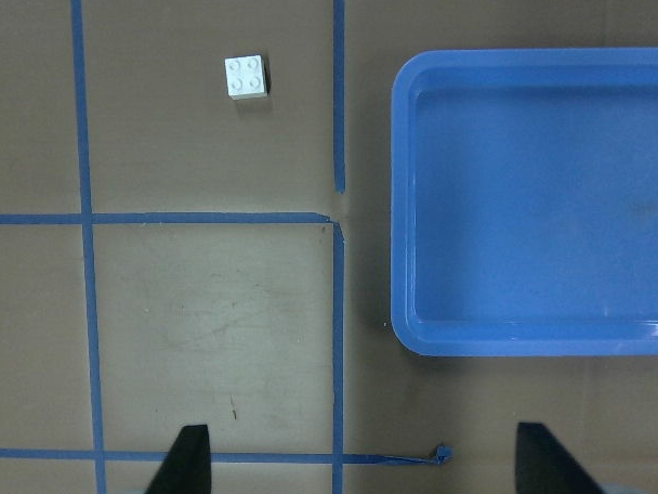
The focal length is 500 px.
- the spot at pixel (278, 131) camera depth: 46.7 centimetres
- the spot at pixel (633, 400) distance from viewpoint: 48.3 centimetres
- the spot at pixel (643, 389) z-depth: 48.2 centimetres
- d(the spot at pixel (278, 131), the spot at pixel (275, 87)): 4.0 centimetres
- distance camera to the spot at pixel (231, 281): 48.4 centimetres
